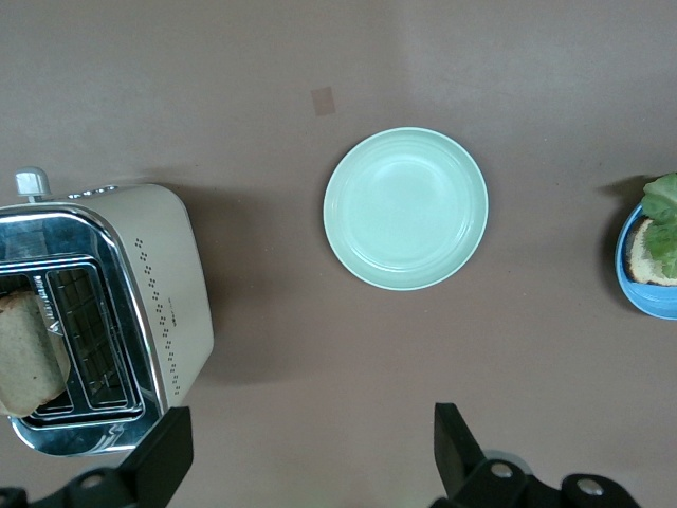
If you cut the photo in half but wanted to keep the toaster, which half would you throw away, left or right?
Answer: right
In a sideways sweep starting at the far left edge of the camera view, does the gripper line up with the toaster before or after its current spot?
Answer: before
